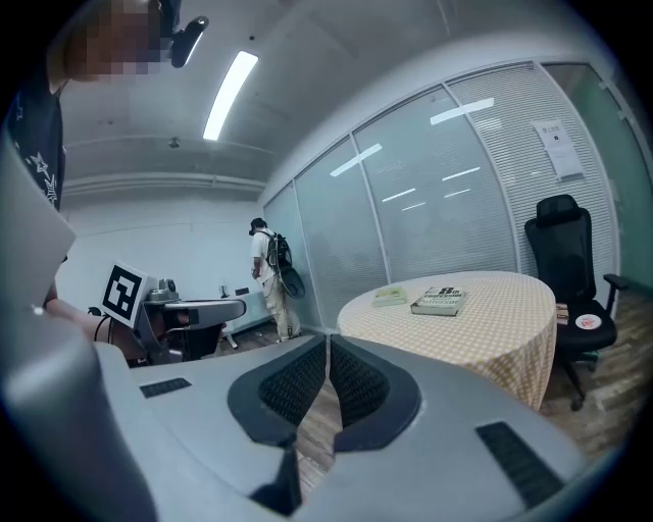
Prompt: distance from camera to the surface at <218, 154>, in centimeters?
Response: 222.2

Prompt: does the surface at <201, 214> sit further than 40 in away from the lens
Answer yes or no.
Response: yes

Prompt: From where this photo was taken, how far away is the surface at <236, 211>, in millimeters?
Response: 2705

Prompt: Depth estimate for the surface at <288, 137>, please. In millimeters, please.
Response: 2108

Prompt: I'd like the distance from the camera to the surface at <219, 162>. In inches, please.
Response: 91.5

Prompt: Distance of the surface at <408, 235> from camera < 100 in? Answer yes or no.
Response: yes

